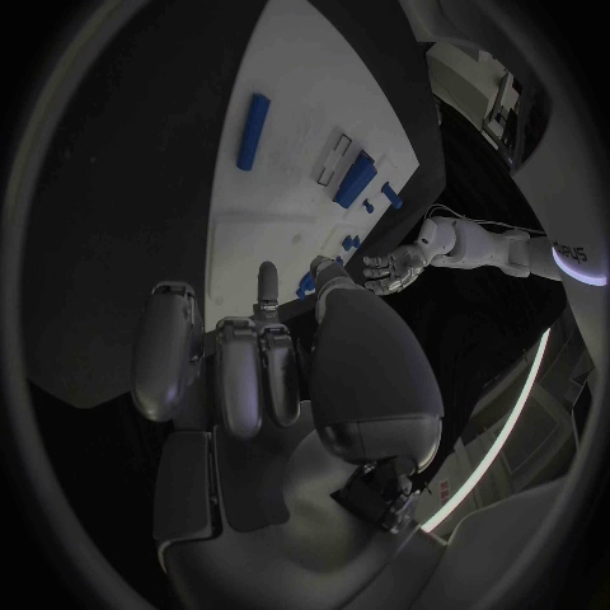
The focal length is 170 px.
Measured from the camera, the board seen at x=305, y=167 is 17.4 centimeters away.
When point x=266, y=121 and point x=341, y=231 are compared by distance to the camera, the closer is point x=266, y=121.
The scene depth at point x=399, y=156 is 23.3 centimeters.
A string stretched from point x=399, y=156 to the board seen at x=305, y=167 would measure 20.1 centimeters.
The distance from point x=262, y=127 to point x=341, y=231 is 24.4 centimeters.
Checking point x=235, y=122 against point x=192, y=191, the farther from the camera turns out to be point x=192, y=191.
Point x=404, y=197 sits 37.0 centimeters from the camera.
Measured from the camera, point x=262, y=127 is 10.5 centimeters away.
